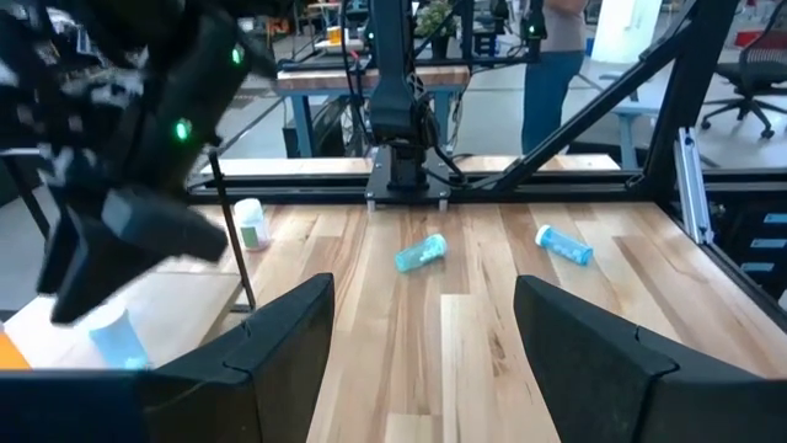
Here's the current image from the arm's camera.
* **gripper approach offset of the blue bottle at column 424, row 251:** 13 in
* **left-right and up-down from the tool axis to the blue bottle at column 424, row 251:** right: 1 in / down: 5 in
